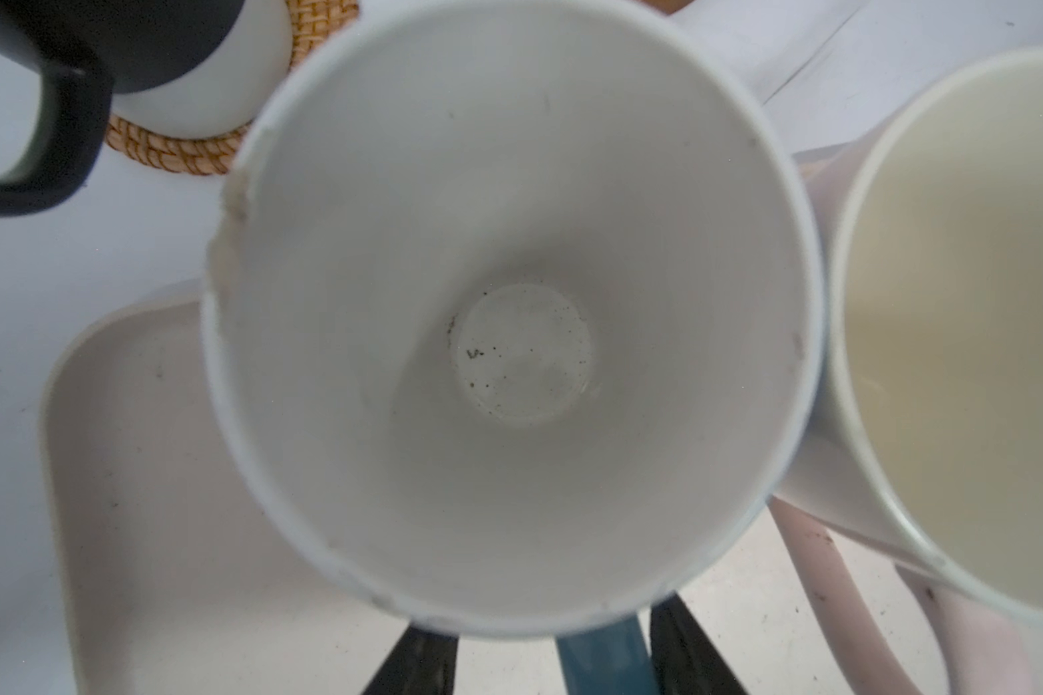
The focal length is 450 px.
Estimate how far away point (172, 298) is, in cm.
15.0
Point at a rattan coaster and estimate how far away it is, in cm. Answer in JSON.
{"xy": [335, 0], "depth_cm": 16.4}
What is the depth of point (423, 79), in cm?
6.7
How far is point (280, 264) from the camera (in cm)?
6.5
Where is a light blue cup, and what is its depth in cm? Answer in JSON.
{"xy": [513, 308], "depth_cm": 15.2}
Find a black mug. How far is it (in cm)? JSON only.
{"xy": [109, 33], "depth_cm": 10.6}
